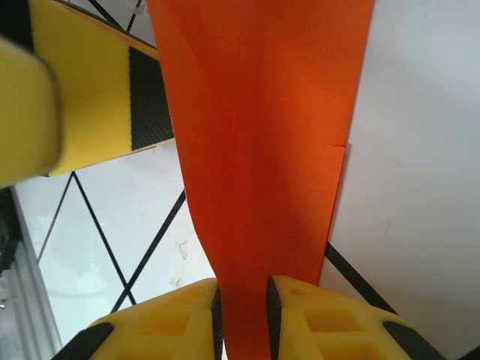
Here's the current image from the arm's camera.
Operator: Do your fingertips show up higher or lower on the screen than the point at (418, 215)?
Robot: Lower
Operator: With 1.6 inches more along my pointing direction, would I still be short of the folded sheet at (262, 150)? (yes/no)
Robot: No
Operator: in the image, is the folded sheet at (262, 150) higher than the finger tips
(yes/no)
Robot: Yes
